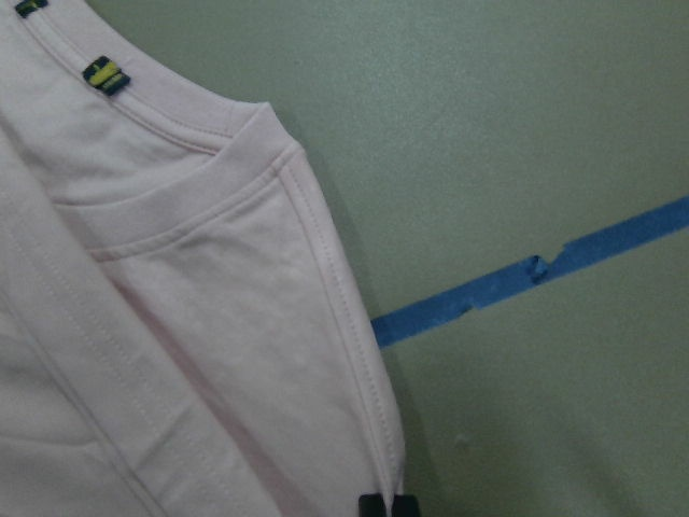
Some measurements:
depth check: the surface at (574, 434) beyond the surface at (643, 100)? No.
Estimate the distance between the camera and the surface at (441, 41). Roughly 19.3 cm.
need distance the surface at (4, 287) to the surface at (37, 437) Roughly 5.3 cm.
Give me the depth of the surface at (303, 499). Roughly 15.6 cm.
does the camera sit more than 40 cm from the surface at (37, 437) No.
